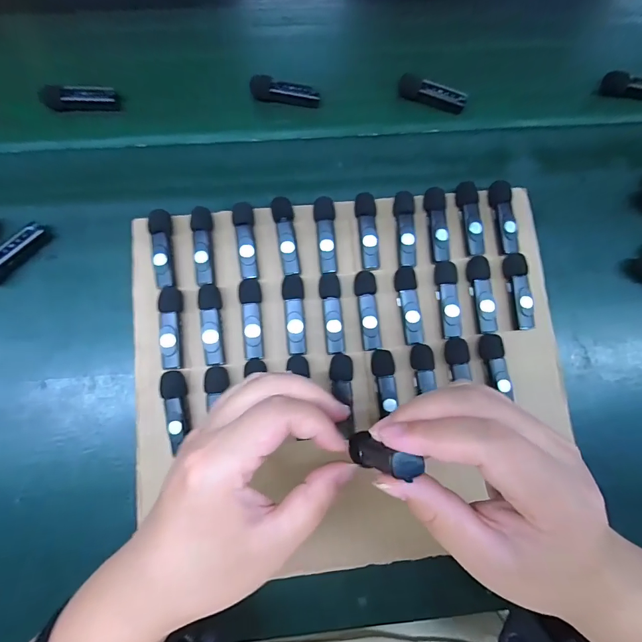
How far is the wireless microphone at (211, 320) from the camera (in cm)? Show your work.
Opposite edges: (208, 284), (215, 366)
Actual span across the line of sight ~ 6.6 cm
Apparent span = sqrt((215 - 208)**2 + (366 - 284)**2) = 82 px
Focal length ~ 380 px
Distance from the camera = focal length * actual span / apparent span = 380 * 6.6 / 82 = 30.6 cm
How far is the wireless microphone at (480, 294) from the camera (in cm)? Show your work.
Opposite edges: (475, 256), (488, 333)
Actual span across the line of sight ~ 6.5 cm
Apparent span = sqrt((488 - 475)**2 + (333 - 256)**2) = 78 px
Distance from the camera = focal length * actual span / apparent span = 380 * 6.5 / 78 = 31.7 cm
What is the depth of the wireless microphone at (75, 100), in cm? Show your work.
Opposite edges: (39, 98), (121, 100)
Actual span across the line of sight ~ 7.4 cm
Apparent span = sqrt((121 - 39)**2 + (100 - 98)**2) = 82 px
Distance from the camera = focal length * actual span / apparent span = 380 * 7.4 / 82 = 34.3 cm
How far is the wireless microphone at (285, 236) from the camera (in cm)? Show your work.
Opposite edges: (280, 196), (292, 274)
Actual span across the line of sight ~ 6.6 cm
Apparent span = sqrt((292 - 280)**2 + (274 - 196)**2) = 79 px
Distance from the camera = focal length * actual span / apparent span = 380 * 6.6 / 79 = 31.7 cm
